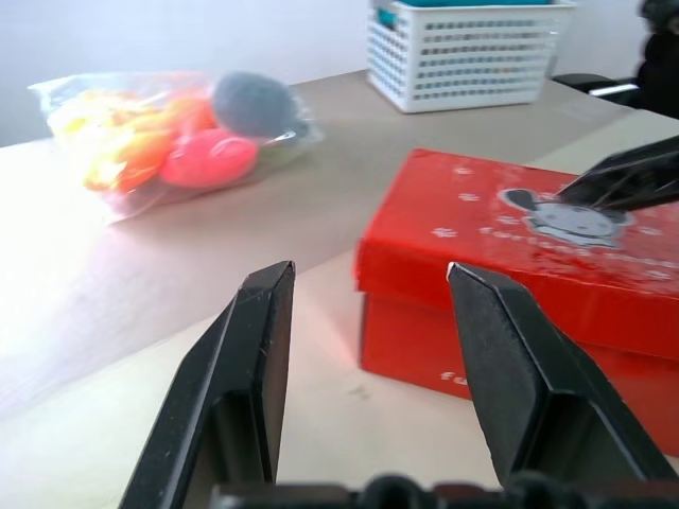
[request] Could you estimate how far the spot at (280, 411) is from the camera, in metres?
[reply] 0.076 metres
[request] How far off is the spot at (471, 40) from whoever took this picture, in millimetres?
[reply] 480 millimetres
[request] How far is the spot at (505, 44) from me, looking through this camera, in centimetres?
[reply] 49.6 centimetres
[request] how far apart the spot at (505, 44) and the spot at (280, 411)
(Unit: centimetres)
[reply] 54.9 centimetres
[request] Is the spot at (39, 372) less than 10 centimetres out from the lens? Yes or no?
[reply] No
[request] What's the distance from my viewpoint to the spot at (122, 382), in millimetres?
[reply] 227 millimetres
